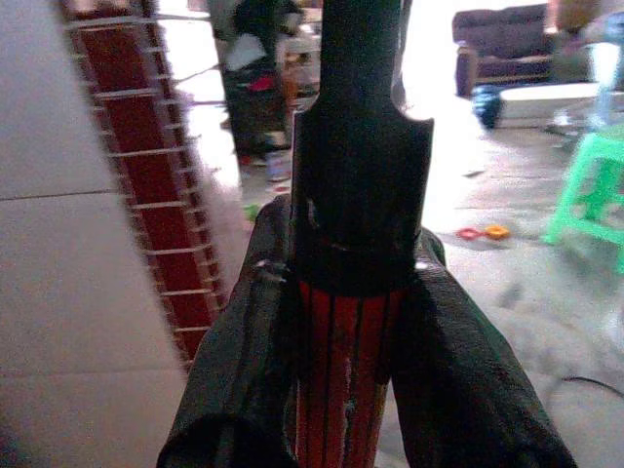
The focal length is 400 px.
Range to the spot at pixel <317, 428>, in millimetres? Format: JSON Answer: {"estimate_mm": 88}
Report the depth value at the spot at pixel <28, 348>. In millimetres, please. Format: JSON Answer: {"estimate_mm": 462}
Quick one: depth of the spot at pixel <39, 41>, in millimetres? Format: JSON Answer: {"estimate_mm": 284}
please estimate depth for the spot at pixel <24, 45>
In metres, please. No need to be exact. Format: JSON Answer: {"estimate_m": 0.29}
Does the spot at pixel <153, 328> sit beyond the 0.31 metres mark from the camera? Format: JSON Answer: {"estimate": true}
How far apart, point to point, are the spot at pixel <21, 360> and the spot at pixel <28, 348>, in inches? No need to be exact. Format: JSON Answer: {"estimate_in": 1}
